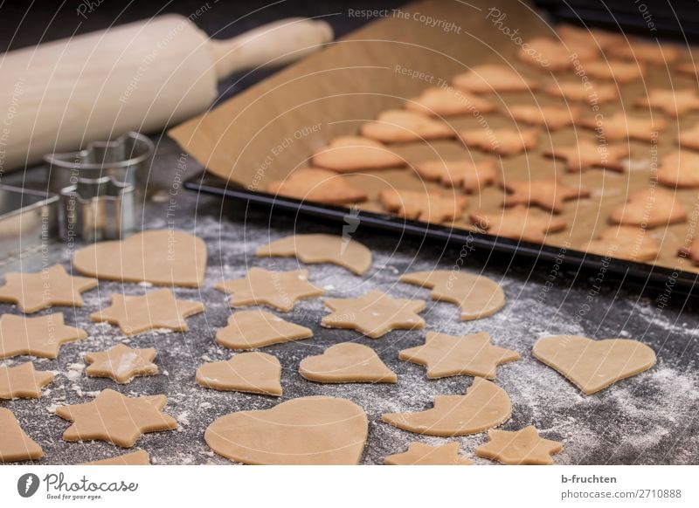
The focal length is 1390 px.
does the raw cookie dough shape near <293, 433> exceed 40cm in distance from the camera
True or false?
true
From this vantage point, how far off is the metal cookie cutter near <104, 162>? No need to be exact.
approx. 89cm
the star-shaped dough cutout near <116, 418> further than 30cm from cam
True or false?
true
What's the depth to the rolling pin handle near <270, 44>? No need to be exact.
approx. 101cm
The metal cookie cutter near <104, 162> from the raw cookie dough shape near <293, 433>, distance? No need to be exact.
approx. 34cm
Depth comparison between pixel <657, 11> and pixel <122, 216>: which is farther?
pixel <657, 11>
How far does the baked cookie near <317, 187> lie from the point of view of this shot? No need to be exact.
approx. 83cm
